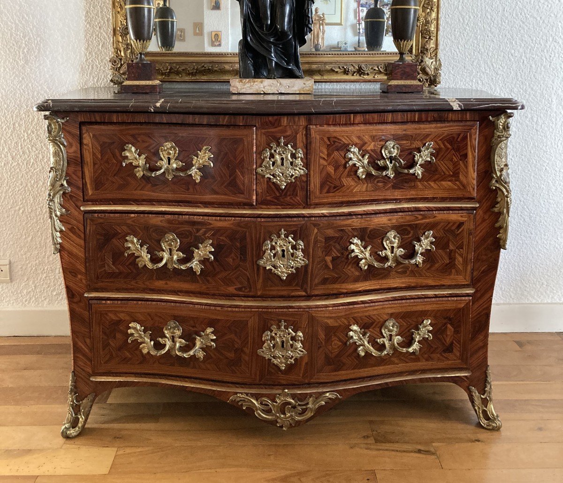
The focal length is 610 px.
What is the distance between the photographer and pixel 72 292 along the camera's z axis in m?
1.83

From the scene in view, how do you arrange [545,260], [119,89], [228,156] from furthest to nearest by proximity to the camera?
[545,260] → [119,89] → [228,156]

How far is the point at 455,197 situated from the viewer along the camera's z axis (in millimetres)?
1788

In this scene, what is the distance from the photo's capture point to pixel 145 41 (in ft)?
6.61

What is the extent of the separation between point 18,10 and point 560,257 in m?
2.45

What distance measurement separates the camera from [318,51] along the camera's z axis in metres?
2.30

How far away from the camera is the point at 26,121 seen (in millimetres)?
2465

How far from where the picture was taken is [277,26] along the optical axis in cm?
203

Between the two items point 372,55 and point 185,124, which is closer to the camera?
point 185,124

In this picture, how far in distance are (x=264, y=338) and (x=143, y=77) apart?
3.08 ft

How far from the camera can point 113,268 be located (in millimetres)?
1799

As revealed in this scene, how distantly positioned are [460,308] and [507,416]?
48cm

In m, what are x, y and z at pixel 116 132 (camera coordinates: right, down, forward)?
(-0.46, -0.30, 1.70)

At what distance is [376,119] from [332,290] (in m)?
0.50

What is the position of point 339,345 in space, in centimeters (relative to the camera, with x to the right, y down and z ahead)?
(17, 31, 183)

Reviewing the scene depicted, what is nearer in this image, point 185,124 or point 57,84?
point 185,124

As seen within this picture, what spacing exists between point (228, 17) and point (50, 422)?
1553 millimetres

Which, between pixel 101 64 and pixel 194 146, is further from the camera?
pixel 101 64

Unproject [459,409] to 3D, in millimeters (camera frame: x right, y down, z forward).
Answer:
(614, 580, 2117)

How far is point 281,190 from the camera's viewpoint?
170cm

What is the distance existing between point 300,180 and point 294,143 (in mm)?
101

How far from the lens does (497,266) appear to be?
1838 mm

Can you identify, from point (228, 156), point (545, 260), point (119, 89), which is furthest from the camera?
point (545, 260)
